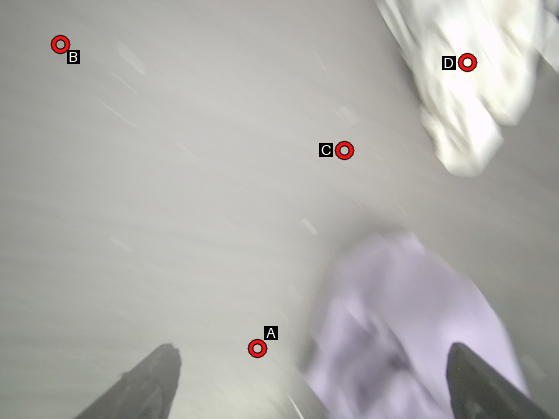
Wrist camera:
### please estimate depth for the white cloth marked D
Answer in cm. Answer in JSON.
{"answer_cm": 27.6}

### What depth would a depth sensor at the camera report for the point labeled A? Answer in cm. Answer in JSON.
{"answer_cm": 21.4}

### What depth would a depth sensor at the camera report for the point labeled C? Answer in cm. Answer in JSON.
{"answer_cm": 26.8}

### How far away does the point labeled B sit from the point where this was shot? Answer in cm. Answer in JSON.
{"answer_cm": 18.7}

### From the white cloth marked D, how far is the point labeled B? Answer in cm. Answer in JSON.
{"answer_cm": 35.4}

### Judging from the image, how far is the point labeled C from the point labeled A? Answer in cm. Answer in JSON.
{"answer_cm": 18.2}

